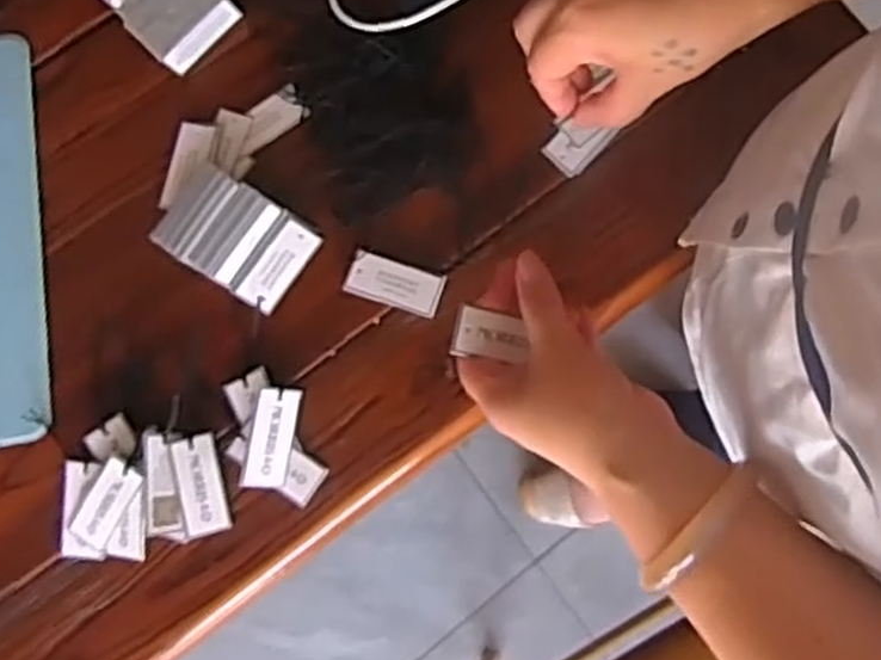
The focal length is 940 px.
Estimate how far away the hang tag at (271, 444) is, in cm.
57.1
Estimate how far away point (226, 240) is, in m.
0.589
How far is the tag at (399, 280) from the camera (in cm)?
59.1
